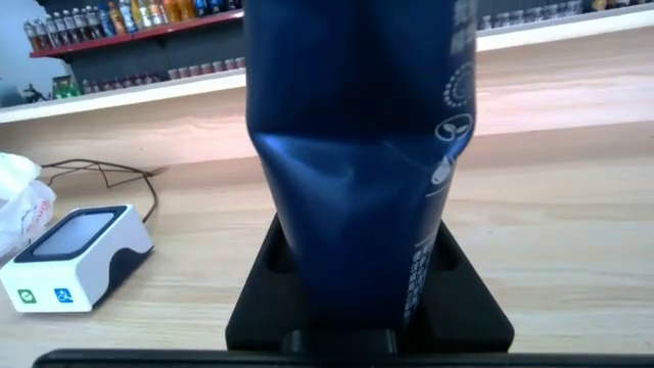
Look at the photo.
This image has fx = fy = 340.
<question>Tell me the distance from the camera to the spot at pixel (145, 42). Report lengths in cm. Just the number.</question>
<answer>176.6</answer>
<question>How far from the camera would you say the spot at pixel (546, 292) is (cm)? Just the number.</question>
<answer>25.6</answer>
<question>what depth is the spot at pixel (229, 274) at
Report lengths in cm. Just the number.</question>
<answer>34.5</answer>
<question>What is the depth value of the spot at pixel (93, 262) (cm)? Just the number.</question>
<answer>32.8</answer>
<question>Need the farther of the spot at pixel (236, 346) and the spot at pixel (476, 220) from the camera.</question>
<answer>spot at pixel (476, 220)</answer>
